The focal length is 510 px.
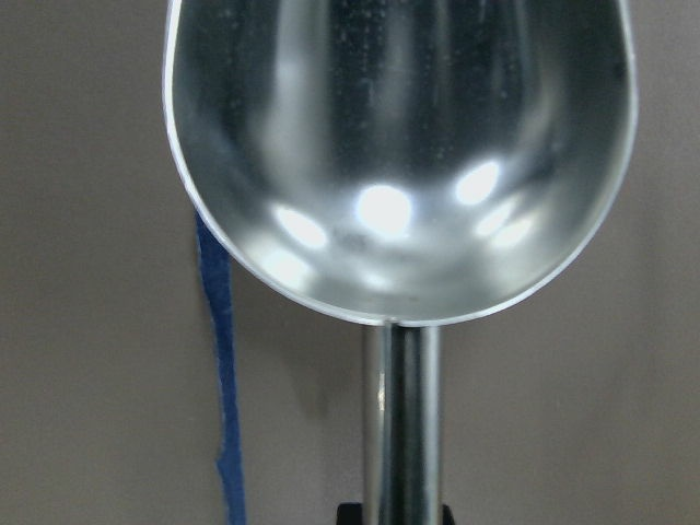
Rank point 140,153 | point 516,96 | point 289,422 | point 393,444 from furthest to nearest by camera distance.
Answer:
point 289,422 → point 140,153 → point 516,96 → point 393,444

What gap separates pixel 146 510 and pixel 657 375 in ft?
0.646

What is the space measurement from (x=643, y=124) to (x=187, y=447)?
7.71 inches

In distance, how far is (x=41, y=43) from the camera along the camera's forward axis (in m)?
0.151

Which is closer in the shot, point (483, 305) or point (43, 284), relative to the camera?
point (483, 305)

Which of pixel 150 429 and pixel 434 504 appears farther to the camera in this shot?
pixel 150 429

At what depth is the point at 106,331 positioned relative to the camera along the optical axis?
0.554 ft

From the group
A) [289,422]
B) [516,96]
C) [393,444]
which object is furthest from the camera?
[289,422]

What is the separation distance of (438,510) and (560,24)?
12.1cm

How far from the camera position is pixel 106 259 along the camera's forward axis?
16.5cm

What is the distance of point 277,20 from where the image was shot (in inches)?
4.98

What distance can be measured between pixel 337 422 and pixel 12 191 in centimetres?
13.1

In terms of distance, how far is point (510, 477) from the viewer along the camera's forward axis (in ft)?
0.637

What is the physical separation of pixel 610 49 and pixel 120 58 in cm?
13.9

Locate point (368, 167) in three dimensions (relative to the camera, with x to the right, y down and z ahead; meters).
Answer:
(0.004, -0.025, 0.136)

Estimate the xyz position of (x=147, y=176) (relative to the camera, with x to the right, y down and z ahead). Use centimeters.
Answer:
(-6.5, -2.7, 16.1)

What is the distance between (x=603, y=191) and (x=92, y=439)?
0.179 metres

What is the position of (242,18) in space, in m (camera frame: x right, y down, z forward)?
(-0.026, -0.058, 0.120)

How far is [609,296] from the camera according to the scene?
185 mm

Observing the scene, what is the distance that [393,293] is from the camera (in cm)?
12.2

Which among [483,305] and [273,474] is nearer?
[483,305]

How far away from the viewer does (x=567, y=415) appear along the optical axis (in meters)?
0.192

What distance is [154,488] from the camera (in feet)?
0.592
